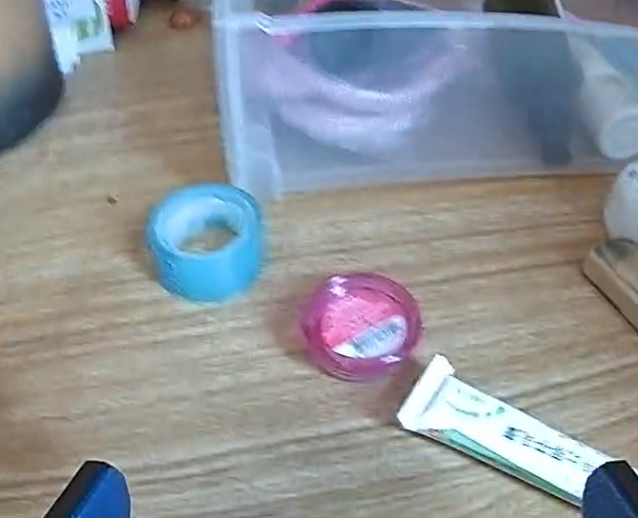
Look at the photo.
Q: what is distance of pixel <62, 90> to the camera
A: 274 mm
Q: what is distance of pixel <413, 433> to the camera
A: 158 mm
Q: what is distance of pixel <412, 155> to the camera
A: 215 mm
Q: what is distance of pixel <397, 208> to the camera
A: 221 mm
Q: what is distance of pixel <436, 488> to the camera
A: 146 mm
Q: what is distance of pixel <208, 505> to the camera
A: 143 mm
